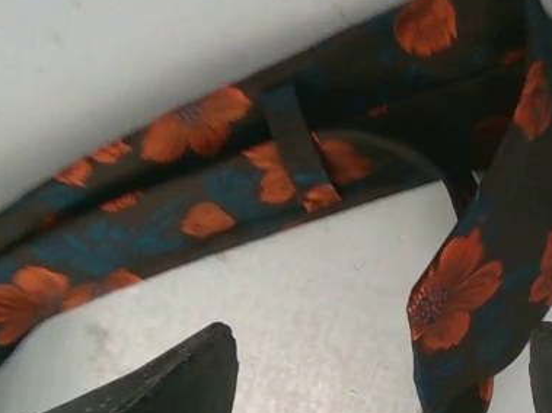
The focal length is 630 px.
depth from camera for the spot at (229,246)
I need it in cm. Leave out the unit. 26.4
Tell me the distance from the viewpoint to the spot at (393,335). I need it in cm. Leave out the unit. 26.4
Please compute the straight-line distance between the spot at (10,66) and the spot at (354,294). I need it in cm. Leave out the unit. 16.4
What is the depth value of the spot at (93,124), in cm? Leave out the unit. 27.1
Say the depth of the spot at (248,284). I need it in cm. Leave out the unit. 27.2
Could you estimate how far the spot at (10,66) is from the camera, in cm? Leave out the unit. 27.2
